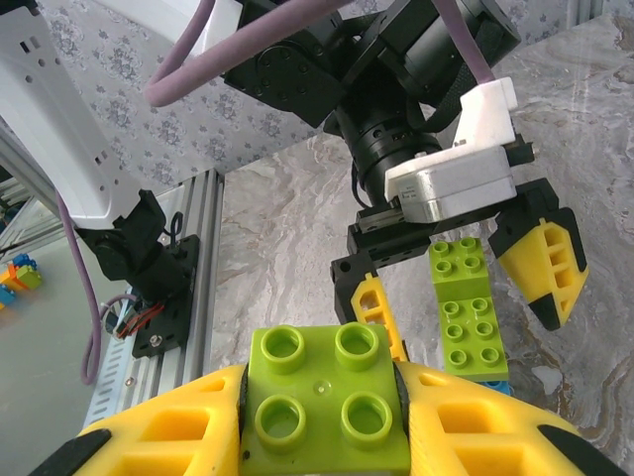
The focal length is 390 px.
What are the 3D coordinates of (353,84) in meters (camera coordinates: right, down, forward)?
(0.024, -0.104, 0.262)

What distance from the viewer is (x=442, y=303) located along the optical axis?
23.6cm

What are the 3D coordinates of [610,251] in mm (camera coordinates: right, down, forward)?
(257, 11, 336)

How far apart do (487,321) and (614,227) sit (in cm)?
22.8

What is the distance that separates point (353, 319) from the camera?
212 mm

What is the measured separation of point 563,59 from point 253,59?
565mm

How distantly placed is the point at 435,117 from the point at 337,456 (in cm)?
21.8

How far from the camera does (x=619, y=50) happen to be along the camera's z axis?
54.6 cm

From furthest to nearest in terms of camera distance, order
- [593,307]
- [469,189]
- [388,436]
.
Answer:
1. [593,307]
2. [469,189]
3. [388,436]

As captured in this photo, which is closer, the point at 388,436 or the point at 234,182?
the point at 388,436

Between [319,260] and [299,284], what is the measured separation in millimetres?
38

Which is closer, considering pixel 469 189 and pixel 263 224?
pixel 469 189

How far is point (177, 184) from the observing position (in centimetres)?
77.1

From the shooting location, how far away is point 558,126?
47.8cm

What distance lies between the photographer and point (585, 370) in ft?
0.912

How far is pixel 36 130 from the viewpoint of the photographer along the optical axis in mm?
330

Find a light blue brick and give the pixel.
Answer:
(504, 388)

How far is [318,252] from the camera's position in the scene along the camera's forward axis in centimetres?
47.4
